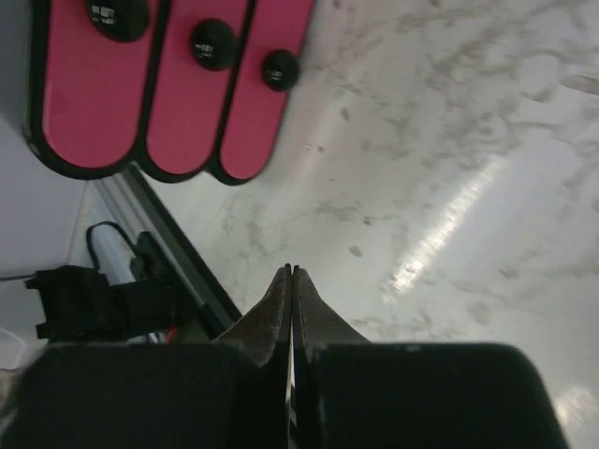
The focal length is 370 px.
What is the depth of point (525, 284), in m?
0.204
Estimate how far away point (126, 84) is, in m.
0.216
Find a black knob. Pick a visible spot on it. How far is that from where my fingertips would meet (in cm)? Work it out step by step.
Where the fingertips would meet: pixel (293, 276), depth ≈ 14.9 cm
Black knob: pixel (212, 36), depth ≈ 22.3 cm
Forward = object depth − fingertip depth = 22.3 − 14.9 = 7.4 cm
Right of the fingertips ≈ -5.0 cm
Down from the fingertips ≈ -13.7 cm
Straight-line distance = √(forward² + right² + down²) = √(7.4² + (-5.0)² + (-13.7)²) = 16.4 cm
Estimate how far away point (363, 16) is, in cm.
26.4
